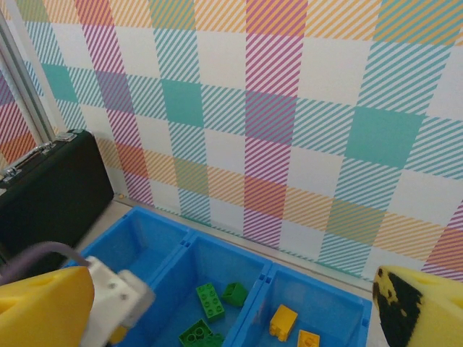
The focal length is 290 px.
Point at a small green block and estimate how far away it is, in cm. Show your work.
Position in the image: (214, 311)
Edge pixels: (204, 285), (217, 319)
Size in the image = sqrt((217 - 204)^2 + (319 - 285)^2) = 36 px
Real size: about 6.4 cm
Depth = focal length * real size / size in the image = 290 * 6.4 / 36 = 51.6 cm
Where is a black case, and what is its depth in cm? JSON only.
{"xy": [58, 191], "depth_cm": 56.6}
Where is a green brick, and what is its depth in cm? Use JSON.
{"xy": [195, 334], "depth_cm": 46.0}
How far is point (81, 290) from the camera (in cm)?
8.7
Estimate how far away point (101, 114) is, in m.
0.671
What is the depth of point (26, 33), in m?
0.632
